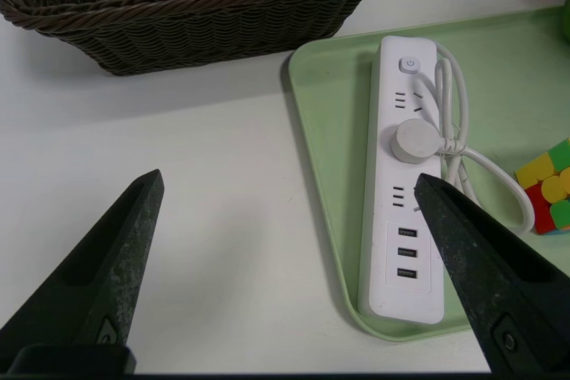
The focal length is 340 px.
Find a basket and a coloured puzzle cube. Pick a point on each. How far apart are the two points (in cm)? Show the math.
Basket: at (143, 36), depth ≈ 26.8 cm
Coloured puzzle cube: at (559, 177), depth ≈ 23.8 cm
Offset in the image plane ≈ 32.5 cm
Depth offset = 26.8 − 23.8 = 3.0 cm
Total distance = √(offset in the image plane² + depth offset²) = √(32.5² + 3.0²) = 32.6 cm
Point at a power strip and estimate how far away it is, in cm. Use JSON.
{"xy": [401, 263], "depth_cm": 22.5}
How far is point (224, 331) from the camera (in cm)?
24.4
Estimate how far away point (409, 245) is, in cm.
23.0
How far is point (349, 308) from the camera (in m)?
0.237
